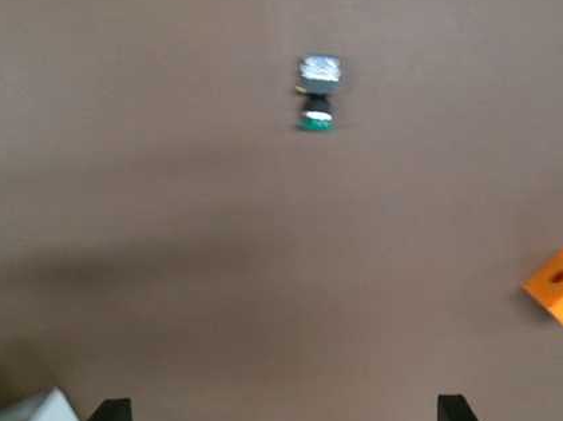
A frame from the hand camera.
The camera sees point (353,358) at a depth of 64.6cm.
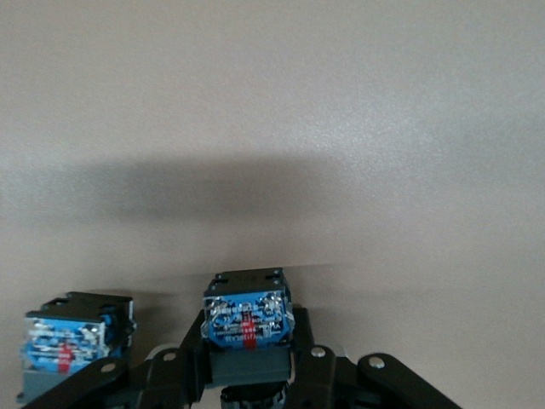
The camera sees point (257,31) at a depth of 14.6cm.
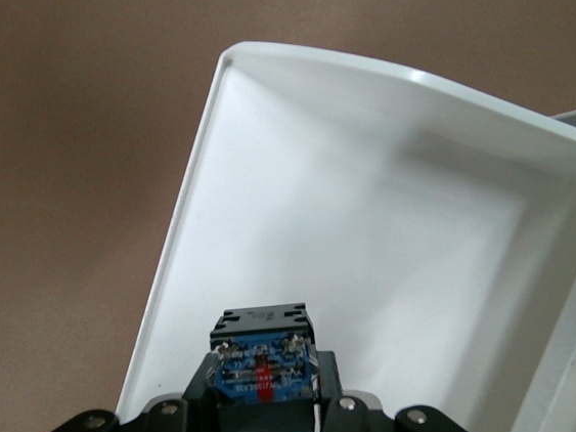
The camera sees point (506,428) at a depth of 18.2cm.
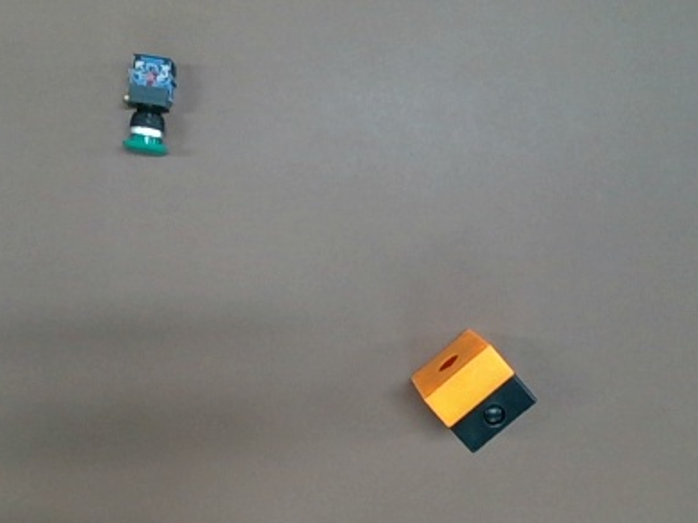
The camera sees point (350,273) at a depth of 64.6cm.
